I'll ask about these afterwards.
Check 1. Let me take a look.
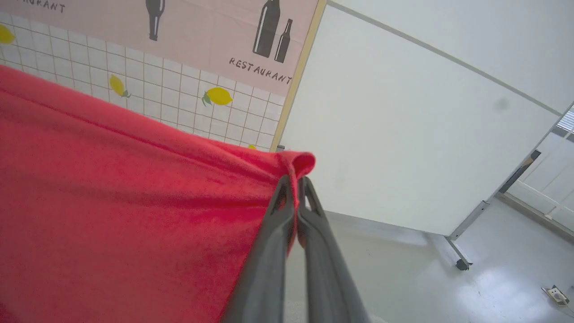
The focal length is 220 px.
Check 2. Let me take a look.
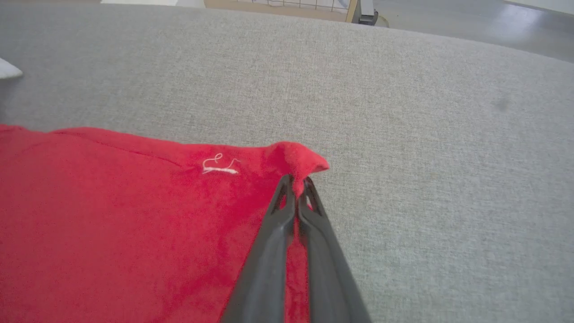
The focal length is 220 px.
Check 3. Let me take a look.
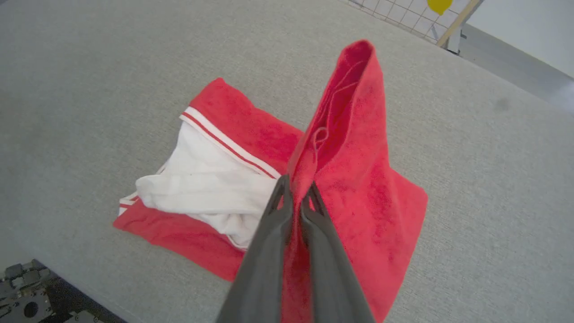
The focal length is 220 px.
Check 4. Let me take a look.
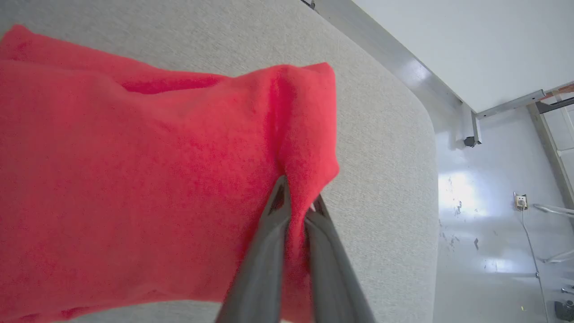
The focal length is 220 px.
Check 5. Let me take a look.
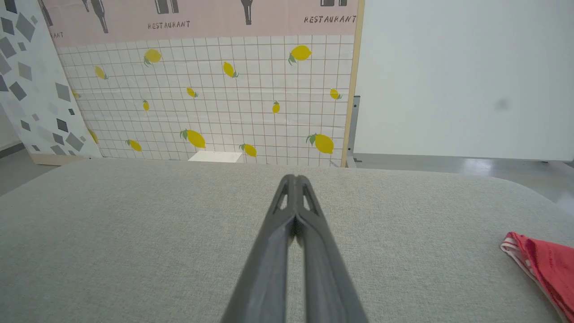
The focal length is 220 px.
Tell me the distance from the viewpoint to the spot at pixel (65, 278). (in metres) 0.239
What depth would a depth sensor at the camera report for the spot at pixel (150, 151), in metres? 1.122
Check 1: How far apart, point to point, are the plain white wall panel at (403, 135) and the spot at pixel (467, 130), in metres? 0.275
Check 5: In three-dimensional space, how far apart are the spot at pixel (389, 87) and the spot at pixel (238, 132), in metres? 0.697
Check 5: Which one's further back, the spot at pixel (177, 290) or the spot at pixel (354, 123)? spot at pixel (354, 123)
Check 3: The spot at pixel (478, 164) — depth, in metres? 0.244
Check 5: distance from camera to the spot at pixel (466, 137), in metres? 1.029
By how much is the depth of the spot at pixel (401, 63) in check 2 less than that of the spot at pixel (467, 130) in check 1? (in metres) 0.711
